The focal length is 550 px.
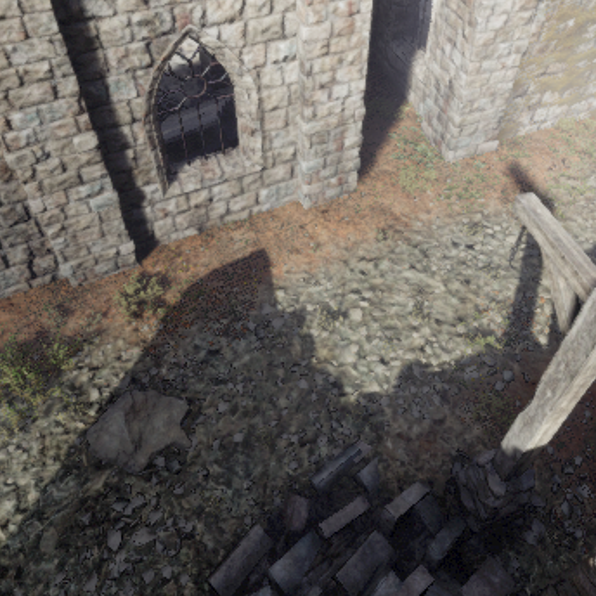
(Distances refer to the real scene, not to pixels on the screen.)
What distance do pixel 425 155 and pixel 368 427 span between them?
7010 millimetres

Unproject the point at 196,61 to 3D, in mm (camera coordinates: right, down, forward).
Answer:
(-2942, -6902, 15247)

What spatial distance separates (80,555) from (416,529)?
14.8ft

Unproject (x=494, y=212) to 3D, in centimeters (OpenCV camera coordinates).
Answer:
(432, -192, 1186)

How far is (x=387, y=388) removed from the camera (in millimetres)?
9485

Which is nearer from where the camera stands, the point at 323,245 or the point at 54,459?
the point at 54,459

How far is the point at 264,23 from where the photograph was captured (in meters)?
8.61

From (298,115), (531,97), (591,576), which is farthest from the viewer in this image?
(531,97)

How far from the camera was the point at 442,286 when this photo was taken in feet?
35.1

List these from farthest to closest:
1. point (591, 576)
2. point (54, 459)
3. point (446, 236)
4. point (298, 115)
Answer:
1. point (446, 236)
2. point (298, 115)
3. point (54, 459)
4. point (591, 576)

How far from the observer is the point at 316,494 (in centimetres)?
856

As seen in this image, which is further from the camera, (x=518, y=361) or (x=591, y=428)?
(x=518, y=361)

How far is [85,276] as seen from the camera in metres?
10.9

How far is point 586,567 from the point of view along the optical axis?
523 cm

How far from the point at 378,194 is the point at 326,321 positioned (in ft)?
11.9

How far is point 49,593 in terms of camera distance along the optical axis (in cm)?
799

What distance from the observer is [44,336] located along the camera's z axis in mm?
10334

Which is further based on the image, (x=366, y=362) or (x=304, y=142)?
(x=304, y=142)

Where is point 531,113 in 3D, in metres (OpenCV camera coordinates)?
(5.77, -4.57, 12.93)

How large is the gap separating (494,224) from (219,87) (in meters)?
8.04

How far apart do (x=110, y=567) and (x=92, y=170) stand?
575 cm

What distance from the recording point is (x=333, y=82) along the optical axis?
9713 millimetres

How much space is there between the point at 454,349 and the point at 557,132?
7.33 meters
